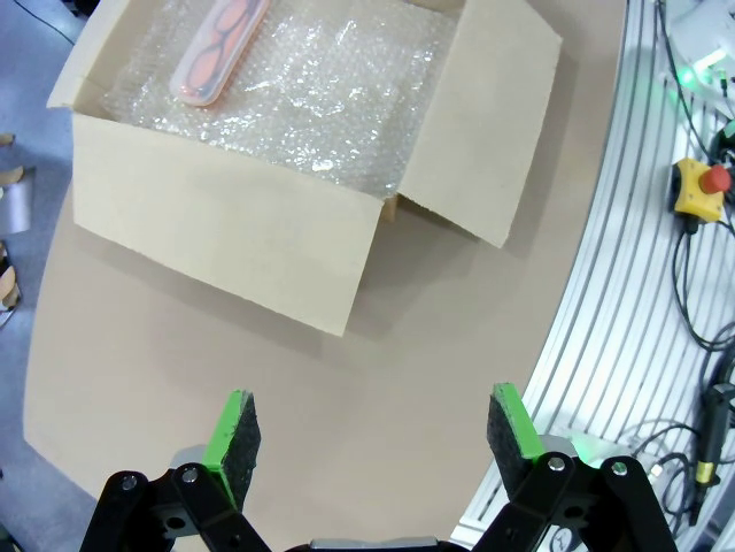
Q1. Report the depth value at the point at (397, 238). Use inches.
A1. Looks like 15.9 in.

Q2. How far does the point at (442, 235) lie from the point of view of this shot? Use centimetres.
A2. 40.2 cm.

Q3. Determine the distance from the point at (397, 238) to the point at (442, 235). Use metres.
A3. About 0.044 m.

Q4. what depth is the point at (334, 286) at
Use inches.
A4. Roughly 13.5 in.

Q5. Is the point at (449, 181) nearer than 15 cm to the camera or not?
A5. no

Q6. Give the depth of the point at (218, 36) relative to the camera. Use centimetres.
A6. The depth is 38.9 cm.

